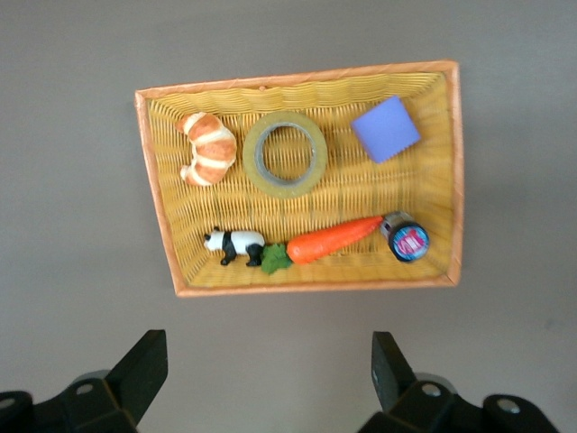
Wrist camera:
Input: With the basket seen at <419, 182> held fixed, is a leftward move what the gripper needs to line up with it? (Y/N)
Output: N
Input: In the photo, is the tape seen at <277, 187> further right or further left than the basket seen at <419, 182>?
Output: left
